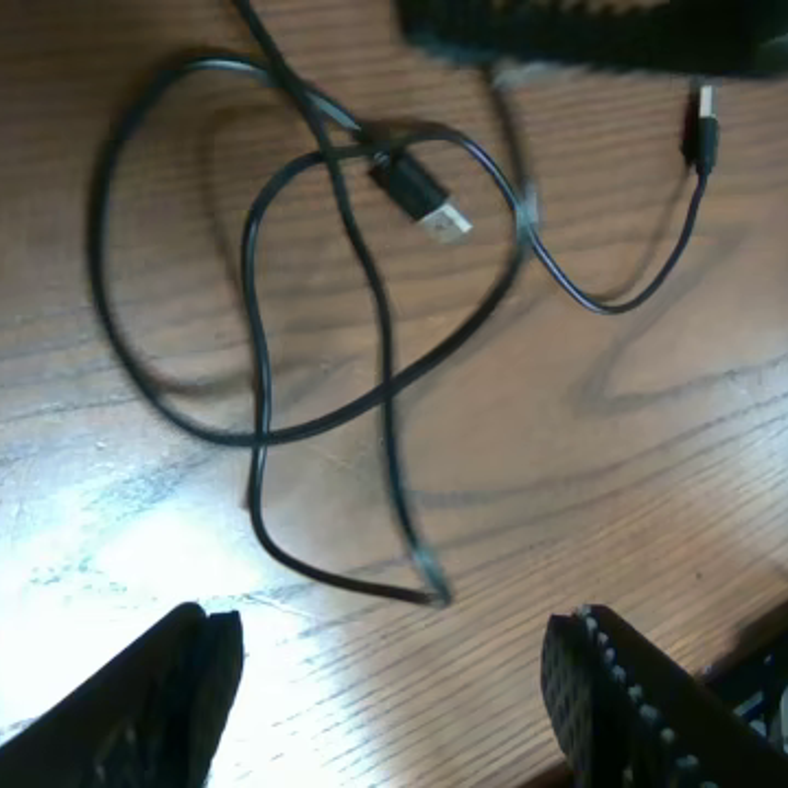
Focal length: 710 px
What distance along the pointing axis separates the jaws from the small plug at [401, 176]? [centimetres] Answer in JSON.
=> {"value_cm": 17}
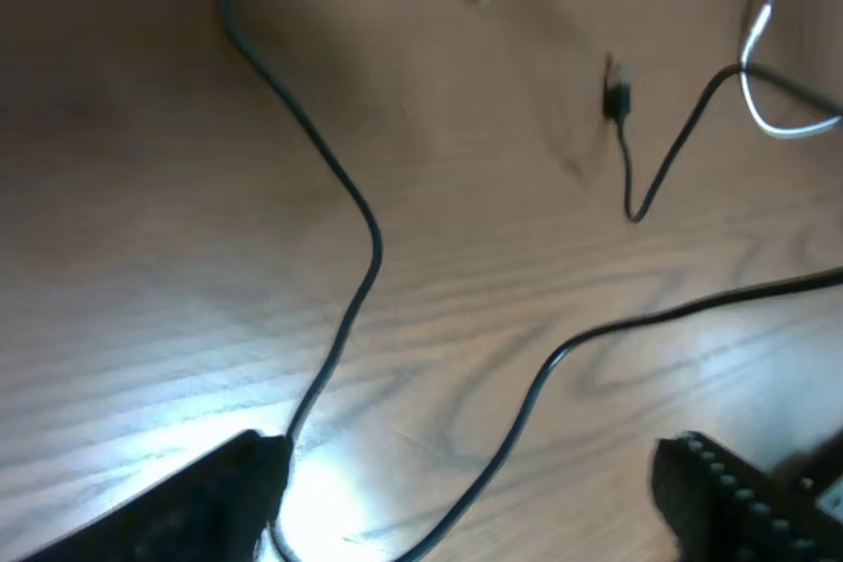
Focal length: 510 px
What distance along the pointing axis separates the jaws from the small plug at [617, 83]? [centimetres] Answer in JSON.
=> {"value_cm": 24}
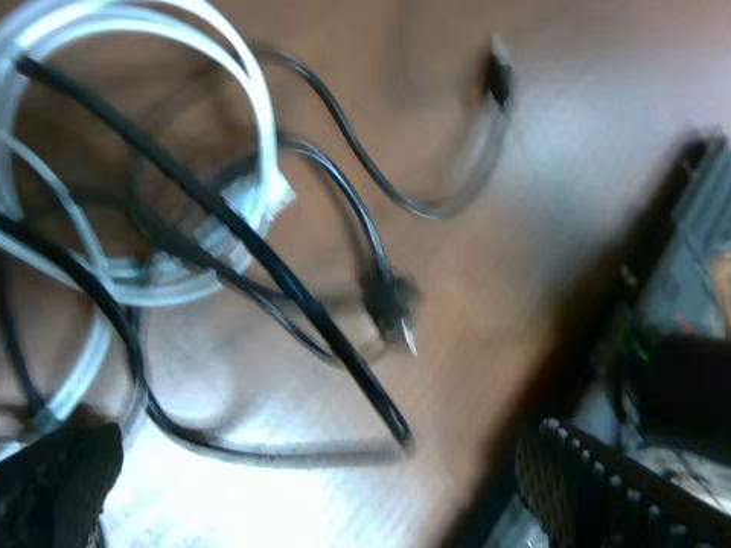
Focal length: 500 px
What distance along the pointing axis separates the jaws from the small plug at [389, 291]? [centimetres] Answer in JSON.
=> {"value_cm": 12}
